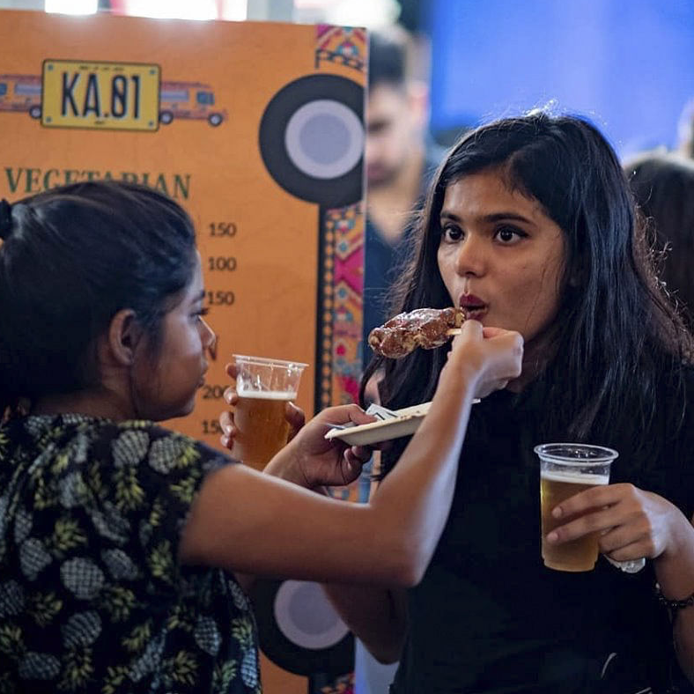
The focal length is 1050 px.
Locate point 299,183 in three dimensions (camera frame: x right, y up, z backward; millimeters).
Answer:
(-122, 414, -2655)

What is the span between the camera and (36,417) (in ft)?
5.32

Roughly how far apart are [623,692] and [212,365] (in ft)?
4.20

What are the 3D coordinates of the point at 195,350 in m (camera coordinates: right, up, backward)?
(-0.26, -0.01, -1.79)

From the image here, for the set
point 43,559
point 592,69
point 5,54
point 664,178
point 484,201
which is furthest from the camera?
point 592,69

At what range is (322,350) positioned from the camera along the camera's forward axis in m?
2.67

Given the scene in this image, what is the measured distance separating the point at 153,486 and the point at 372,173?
3.61 m

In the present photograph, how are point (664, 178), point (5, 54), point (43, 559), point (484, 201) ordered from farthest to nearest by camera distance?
point (664, 178)
point (5, 54)
point (484, 201)
point (43, 559)

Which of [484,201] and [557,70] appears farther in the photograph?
[557,70]

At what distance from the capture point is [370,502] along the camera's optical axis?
5.16ft

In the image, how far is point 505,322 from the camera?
2037 millimetres

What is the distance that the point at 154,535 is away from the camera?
1484mm

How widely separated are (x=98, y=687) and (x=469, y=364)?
2.41 feet

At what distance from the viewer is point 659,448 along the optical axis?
1.94 meters

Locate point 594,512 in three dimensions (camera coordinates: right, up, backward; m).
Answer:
(0.40, -0.27, -1.73)

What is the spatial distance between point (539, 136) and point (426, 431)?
0.79 m

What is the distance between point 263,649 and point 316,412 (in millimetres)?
607

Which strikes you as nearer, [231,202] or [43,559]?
[43,559]

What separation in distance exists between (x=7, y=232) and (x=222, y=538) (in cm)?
64

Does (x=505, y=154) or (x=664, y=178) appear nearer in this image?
(x=505, y=154)

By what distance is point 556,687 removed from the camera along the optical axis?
187 cm

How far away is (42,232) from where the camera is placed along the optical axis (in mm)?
1666

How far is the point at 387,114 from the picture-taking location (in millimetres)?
4946
